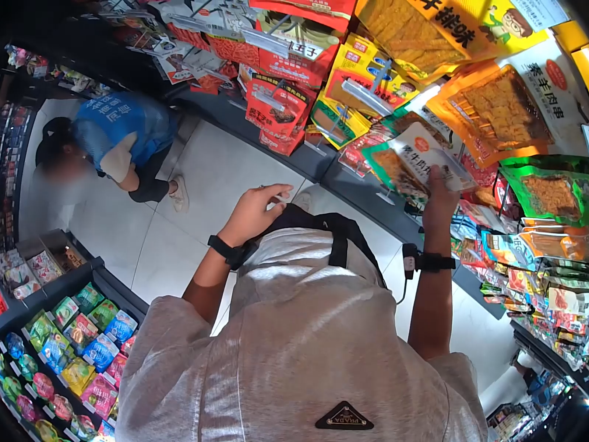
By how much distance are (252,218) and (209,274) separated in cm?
12.7

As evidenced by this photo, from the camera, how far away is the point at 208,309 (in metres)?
0.358

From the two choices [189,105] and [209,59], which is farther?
[189,105]

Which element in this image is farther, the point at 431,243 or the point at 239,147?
the point at 239,147

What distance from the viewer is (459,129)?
27.7cm

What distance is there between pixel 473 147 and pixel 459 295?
1.949 m

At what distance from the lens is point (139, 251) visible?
4.680ft

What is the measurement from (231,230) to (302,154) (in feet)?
2.743

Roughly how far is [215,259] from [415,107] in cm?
49.7

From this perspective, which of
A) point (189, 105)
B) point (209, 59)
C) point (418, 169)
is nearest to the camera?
point (418, 169)

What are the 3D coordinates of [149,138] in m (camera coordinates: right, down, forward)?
(-0.676, -0.389, 0.847)

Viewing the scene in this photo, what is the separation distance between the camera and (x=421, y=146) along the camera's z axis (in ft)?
1.106

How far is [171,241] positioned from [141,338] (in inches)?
52.39

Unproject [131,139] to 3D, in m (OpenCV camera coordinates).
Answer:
(-0.682, -0.347, 0.723)

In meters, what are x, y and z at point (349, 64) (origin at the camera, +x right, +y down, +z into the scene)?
(0.106, -0.301, 0.350)

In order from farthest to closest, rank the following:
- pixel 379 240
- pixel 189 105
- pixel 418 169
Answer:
pixel 379 240, pixel 189 105, pixel 418 169

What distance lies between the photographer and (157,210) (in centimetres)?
135.9

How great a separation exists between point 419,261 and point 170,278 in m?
1.579

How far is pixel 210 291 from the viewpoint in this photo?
0.367 meters

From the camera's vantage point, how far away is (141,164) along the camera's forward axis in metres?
0.891

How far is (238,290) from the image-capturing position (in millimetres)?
385

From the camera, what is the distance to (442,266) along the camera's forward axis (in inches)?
13.94

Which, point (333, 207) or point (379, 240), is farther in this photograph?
point (379, 240)
